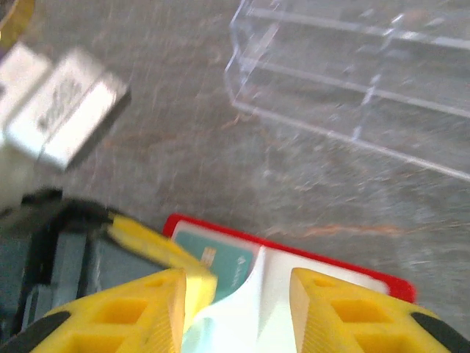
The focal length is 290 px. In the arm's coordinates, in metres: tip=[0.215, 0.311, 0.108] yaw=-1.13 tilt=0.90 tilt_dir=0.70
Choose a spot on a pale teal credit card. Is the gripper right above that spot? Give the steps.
Pale teal credit card: pixel (229, 261)
Spot straight below the gripper: (281, 288)
Error right in the picture ≈ -0.031 m
Error up in the picture ≈ 0.016 m
Picture right, in the arm's axes = (cos(yaw), sin(yaw)) = (cos(-1.13), sin(-1.13)) = (0.427, -0.904)
Picture up, in the arm's axes = (-sin(yaw), cos(yaw)) = (0.904, 0.427)
Move = error right * picture right + error up * picture up = -0.031 * (0.427, -0.904) + 0.016 * (0.904, 0.427) = (0.001, 0.035) m
Goal = tip + move = (0.215, 0.311) + (0.001, 0.035) = (0.216, 0.346) m
Length of the move = sqrt(0.001^2 + 0.035^2) = 0.035 m
Lined up (within 0.02 m)? 0.035 >= 0.02, so no
